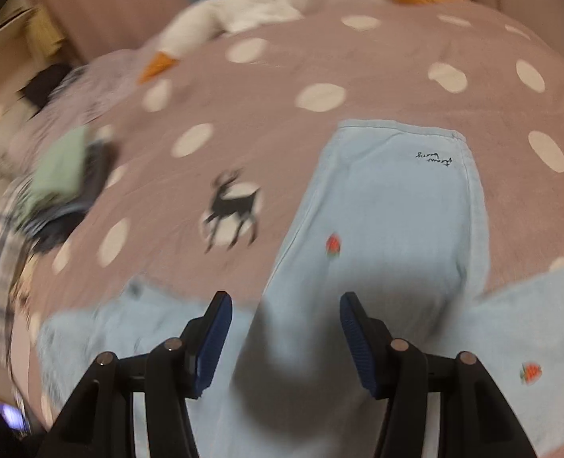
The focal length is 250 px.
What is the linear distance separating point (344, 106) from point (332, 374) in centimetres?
26.1

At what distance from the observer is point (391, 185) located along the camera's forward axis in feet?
0.558

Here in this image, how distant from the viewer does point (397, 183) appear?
0.169 meters

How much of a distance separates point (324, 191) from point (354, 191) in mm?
23

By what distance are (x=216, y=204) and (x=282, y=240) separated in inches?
3.36

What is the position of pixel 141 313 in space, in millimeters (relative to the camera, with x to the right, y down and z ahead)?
(-121, 72, 176)

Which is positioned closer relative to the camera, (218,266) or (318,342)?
(318,342)

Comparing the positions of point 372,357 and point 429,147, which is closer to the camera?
point 372,357

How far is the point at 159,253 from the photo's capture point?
22.7 centimetres

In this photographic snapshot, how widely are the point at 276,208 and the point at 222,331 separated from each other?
0.129 m

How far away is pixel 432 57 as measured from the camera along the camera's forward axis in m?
0.231

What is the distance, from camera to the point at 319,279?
0.152 metres

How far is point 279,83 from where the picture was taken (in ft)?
0.967

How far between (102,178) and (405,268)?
0.491 m

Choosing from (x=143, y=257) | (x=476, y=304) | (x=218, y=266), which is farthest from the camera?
(x=143, y=257)

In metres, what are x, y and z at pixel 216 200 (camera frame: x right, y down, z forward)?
(-0.066, -0.028, 0.237)

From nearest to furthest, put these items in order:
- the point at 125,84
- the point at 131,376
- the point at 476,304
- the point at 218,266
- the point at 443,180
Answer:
the point at 131,376, the point at 476,304, the point at 443,180, the point at 218,266, the point at 125,84

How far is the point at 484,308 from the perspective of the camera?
108 millimetres

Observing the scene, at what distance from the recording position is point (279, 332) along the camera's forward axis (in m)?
0.141

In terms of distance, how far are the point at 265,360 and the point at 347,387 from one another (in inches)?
2.05

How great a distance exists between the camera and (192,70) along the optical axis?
0.327 meters

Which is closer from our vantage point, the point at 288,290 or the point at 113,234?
the point at 288,290

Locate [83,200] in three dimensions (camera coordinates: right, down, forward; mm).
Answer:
(-344, -52, 317)
